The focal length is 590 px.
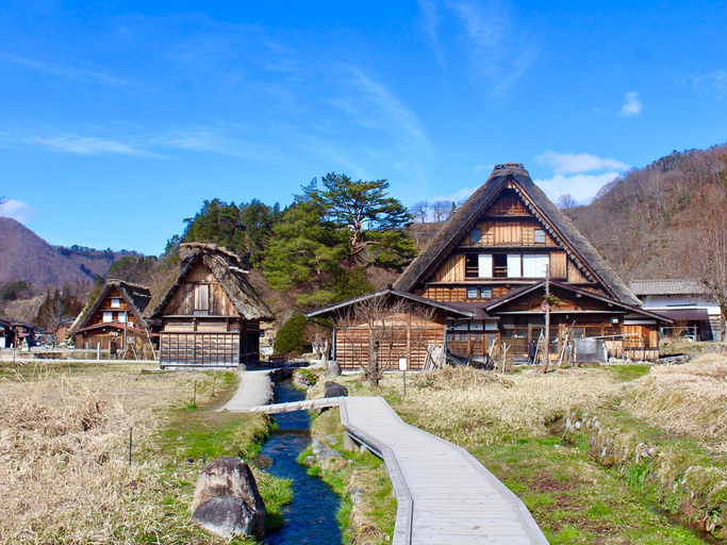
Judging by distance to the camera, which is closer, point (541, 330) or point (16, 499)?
point (16, 499)

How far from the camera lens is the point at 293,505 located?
36.2 ft

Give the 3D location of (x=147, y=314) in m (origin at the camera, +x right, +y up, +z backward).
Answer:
(-13.13, -2.56, -36.00)

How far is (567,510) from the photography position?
8799 mm

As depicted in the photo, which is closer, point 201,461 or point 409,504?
point 409,504

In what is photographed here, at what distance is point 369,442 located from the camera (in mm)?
12687

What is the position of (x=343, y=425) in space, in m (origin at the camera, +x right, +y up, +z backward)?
(-0.52, -3.93, -15.20)

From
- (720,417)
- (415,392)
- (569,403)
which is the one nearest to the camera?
(720,417)

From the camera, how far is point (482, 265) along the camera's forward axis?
115 feet

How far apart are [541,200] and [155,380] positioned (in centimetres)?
2356

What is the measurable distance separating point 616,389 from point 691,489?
8.93m

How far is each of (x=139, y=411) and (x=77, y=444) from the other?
5.15 m

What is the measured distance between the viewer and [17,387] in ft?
45.2

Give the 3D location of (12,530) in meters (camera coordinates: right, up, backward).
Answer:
(-4.22, -3.10, -7.12)

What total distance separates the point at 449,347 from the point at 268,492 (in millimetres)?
21666

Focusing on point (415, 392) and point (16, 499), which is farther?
point (415, 392)

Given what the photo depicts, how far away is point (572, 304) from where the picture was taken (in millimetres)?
32791

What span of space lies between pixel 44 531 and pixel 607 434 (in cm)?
982

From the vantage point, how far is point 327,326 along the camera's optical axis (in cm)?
3932

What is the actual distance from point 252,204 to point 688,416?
65815 millimetres

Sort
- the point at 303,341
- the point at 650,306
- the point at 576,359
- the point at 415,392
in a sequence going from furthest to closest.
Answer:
the point at 650,306 → the point at 303,341 → the point at 576,359 → the point at 415,392

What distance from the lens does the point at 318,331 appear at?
42702mm

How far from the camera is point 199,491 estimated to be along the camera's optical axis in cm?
881
